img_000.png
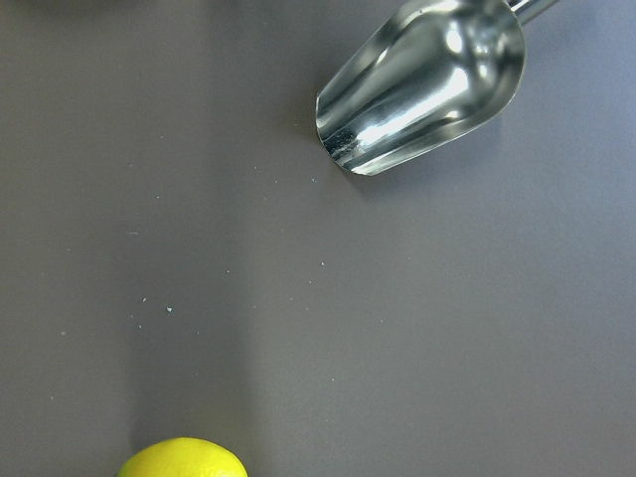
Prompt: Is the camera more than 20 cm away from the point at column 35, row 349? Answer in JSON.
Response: {"estimate": true}

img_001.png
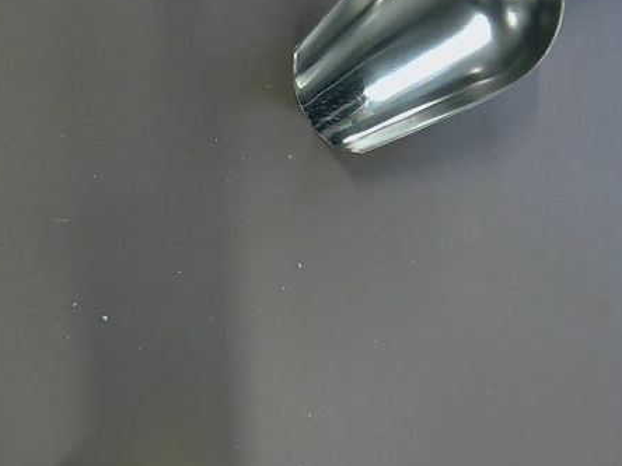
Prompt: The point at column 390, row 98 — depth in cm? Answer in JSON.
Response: {"estimate_cm": 35.2}

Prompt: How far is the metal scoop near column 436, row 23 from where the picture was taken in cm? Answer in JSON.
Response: {"estimate_cm": 34.4}

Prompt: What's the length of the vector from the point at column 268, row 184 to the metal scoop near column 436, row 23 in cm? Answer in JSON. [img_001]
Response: {"estimate_cm": 12.7}

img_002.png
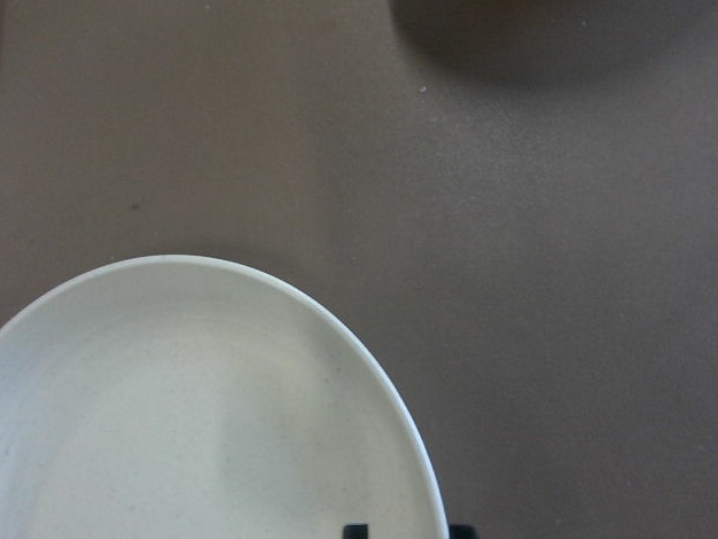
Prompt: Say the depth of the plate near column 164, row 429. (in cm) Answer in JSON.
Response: {"estimate_cm": 20.1}

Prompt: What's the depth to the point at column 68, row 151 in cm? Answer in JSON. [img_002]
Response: {"estimate_cm": 25.1}

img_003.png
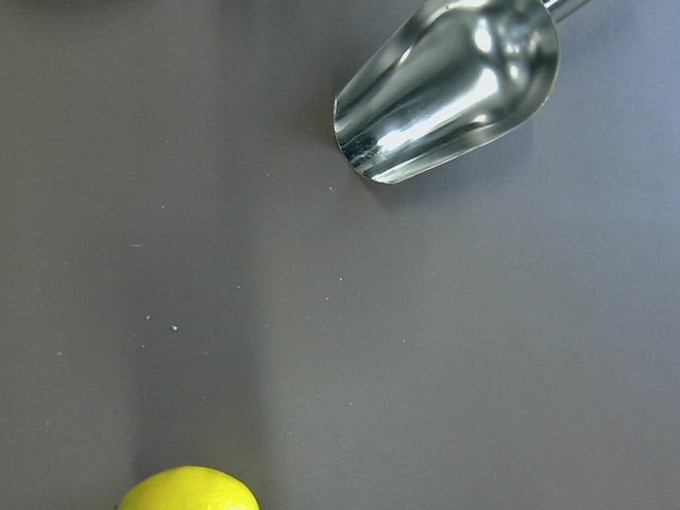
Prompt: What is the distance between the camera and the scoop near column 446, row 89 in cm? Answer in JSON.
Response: {"estimate_cm": 31.5}

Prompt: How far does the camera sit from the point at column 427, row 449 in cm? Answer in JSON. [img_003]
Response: {"estimate_cm": 34.5}

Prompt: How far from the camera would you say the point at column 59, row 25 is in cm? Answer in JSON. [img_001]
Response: {"estimate_cm": 37.7}

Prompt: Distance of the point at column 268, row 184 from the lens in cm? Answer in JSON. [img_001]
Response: {"estimate_cm": 37.5}

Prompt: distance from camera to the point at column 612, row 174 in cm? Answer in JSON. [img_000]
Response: {"estimate_cm": 34.9}

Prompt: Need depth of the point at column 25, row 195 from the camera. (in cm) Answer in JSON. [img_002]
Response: {"estimate_cm": 25.2}

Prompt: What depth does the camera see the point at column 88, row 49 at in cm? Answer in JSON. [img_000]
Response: {"estimate_cm": 33.9}

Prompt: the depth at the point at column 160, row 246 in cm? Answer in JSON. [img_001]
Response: {"estimate_cm": 37.7}

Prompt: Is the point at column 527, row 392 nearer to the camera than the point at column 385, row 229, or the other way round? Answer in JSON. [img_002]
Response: {"estimate": "point at column 527, row 392"}

